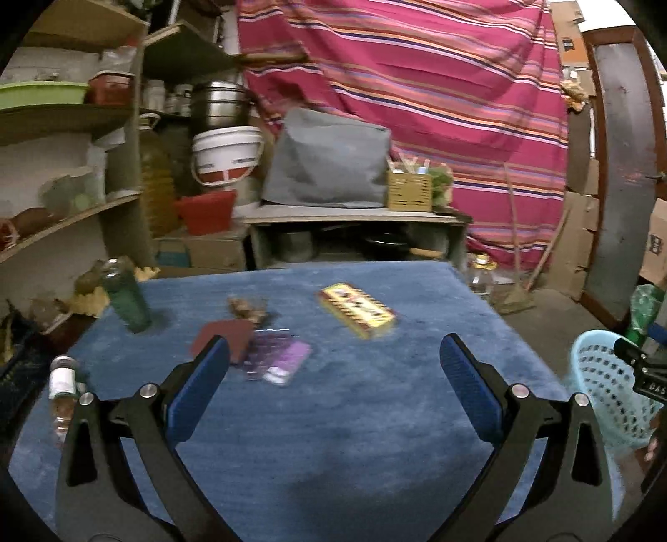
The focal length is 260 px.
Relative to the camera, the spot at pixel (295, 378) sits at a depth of 26.6 cm.
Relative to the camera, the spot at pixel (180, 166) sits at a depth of 92.6 cm.
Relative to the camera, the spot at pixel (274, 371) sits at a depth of 27.1 cm.
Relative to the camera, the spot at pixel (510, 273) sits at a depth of 126.5 cm.
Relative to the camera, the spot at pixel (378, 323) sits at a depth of 32.5 cm.
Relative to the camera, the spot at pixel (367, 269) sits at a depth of 49.9 cm.
